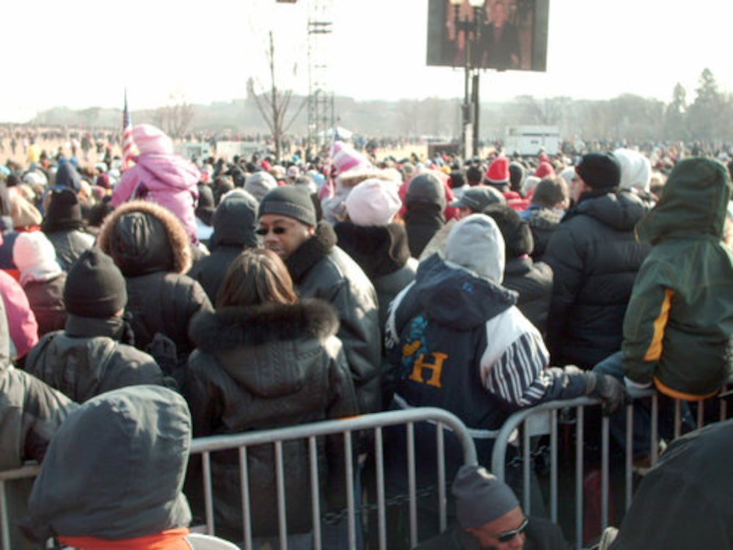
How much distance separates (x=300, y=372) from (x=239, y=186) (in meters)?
10.2

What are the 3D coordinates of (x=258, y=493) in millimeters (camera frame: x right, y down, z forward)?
(-457, 920, 3395)

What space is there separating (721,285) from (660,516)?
2402 mm

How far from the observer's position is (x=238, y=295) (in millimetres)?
3379

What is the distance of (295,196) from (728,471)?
10.3 ft

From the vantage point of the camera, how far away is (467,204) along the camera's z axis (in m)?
5.90

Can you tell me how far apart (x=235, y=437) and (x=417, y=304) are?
1.08 m

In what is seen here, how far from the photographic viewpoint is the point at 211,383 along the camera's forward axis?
3309 millimetres

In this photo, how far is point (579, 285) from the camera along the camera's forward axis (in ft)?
15.1

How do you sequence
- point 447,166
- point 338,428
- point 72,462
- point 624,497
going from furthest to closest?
point 447,166 > point 624,497 > point 338,428 > point 72,462

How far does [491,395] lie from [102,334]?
1.72 m

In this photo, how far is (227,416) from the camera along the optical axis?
3338mm

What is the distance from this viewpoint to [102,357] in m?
3.30

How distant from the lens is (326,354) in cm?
340

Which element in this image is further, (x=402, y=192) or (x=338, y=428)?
(x=402, y=192)

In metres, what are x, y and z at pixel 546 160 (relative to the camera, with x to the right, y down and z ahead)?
(2.78, -1.76, 12.42)

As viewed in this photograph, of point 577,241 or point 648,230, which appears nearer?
point 648,230

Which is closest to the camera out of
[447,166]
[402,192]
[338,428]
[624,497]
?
[338,428]

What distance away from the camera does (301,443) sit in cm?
342

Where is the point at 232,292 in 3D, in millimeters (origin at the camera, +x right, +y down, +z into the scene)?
(-568, 73, 3406)

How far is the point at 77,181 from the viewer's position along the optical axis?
9414 millimetres

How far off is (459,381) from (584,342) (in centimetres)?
135

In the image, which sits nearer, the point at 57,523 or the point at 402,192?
the point at 57,523
